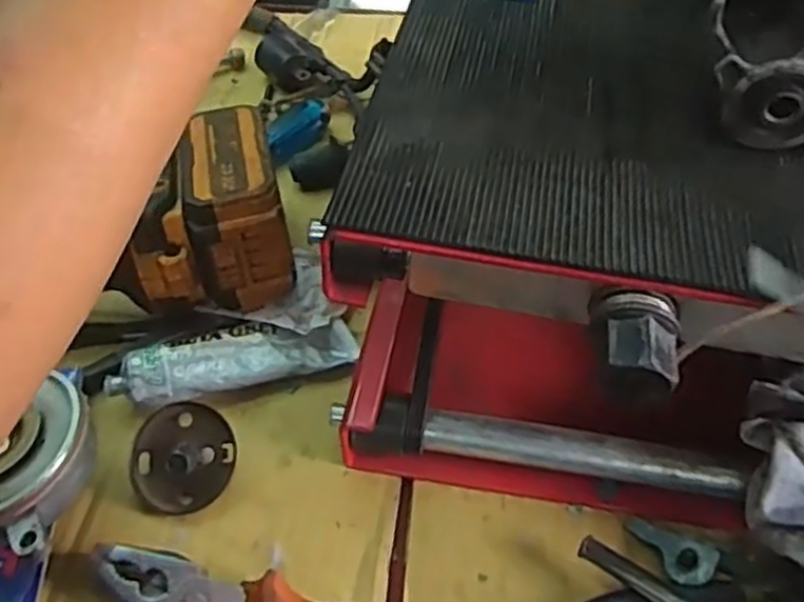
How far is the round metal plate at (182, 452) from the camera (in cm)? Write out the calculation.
Edge pixels: (182, 402), (182, 516)
True size ~ 5.5 cm
Size in pixels = 516 - 402 = 114 px
Focal length ~ 790 px
Distance from the camera = focal length * true size / size in pixels = 790 * 5.5 / 114 = 38.1 cm
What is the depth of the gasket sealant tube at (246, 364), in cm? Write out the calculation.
Edge pixels: (103, 390), (355, 339)
True size ~ 13.7 cm
Size in pixels = sqrt((355 - 103)**2 + (390 - 339)**2) = 257 px
Distance from the camera = focal length * true size / size in pixels = 790 * 13.7 / 257 = 42.1 cm
